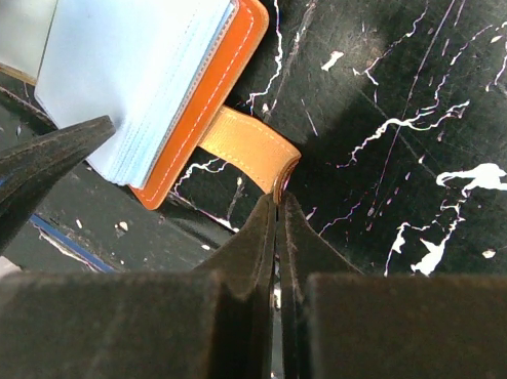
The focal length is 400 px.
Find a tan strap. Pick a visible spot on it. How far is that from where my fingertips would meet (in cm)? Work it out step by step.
Where the fingertips would meet: pixel (278, 205), depth ≈ 14.9 cm
Tan strap: pixel (235, 137), depth ≈ 15.6 cm
Forward = object depth − fingertip depth = 15.6 − 14.9 = 0.7 cm
Right of the fingertips ≈ -1.7 cm
Down from the fingertips ≈ -2.5 cm
Total distance = √(forward² + right² + down²) = √(0.7² + (-1.7)² + (-2.5)²) = 3.1 cm
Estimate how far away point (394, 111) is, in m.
0.133
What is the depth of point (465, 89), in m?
0.122
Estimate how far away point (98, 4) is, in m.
0.146
